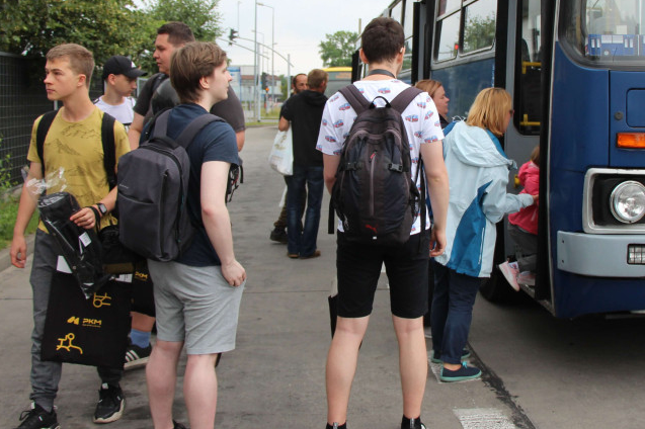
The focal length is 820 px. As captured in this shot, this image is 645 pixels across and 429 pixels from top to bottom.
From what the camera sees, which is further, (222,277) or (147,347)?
(147,347)

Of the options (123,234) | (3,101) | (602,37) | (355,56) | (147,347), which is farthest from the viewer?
(355,56)

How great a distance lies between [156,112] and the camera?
173 inches

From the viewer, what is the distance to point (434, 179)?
3.56 m

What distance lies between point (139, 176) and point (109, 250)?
2.18 ft

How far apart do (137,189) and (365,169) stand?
902mm

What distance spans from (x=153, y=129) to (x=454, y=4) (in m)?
4.61

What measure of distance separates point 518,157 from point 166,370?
3.26 m

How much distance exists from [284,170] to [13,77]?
5.52 m

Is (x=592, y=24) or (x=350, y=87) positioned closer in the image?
(x=350, y=87)

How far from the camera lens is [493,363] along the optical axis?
4.98 meters

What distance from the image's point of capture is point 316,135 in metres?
8.36

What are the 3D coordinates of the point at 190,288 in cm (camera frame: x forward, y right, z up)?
(347, -54, -30)

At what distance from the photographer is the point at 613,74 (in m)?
4.09

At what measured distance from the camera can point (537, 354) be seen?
16.8 ft

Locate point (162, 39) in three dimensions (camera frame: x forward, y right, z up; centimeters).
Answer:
(488, -94, 103)

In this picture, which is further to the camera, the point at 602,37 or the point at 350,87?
the point at 602,37

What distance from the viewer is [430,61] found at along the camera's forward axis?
28.0ft

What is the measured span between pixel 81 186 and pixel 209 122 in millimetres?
1019

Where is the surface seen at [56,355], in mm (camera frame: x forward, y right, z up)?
(3951, -1220, -646)

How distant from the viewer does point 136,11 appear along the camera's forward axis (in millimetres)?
13199

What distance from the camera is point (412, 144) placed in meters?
3.51

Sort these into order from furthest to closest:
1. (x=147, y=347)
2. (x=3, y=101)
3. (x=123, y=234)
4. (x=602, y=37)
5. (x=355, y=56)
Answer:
1. (x=355, y=56)
2. (x=3, y=101)
3. (x=147, y=347)
4. (x=602, y=37)
5. (x=123, y=234)
